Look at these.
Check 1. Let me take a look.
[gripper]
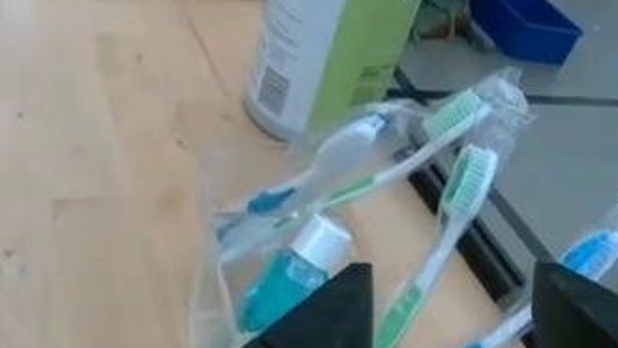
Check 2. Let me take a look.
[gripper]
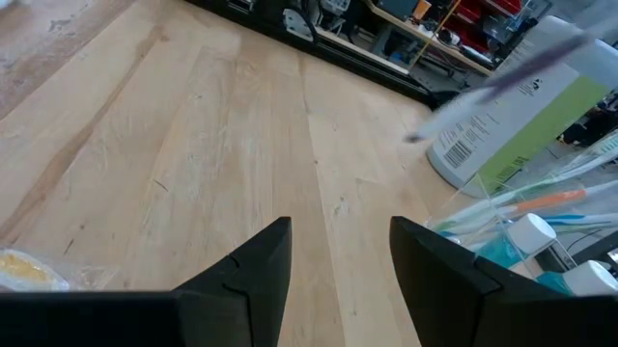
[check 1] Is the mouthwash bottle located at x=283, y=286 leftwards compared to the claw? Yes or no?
Yes.
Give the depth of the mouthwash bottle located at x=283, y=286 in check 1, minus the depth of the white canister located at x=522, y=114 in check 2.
-70 mm.
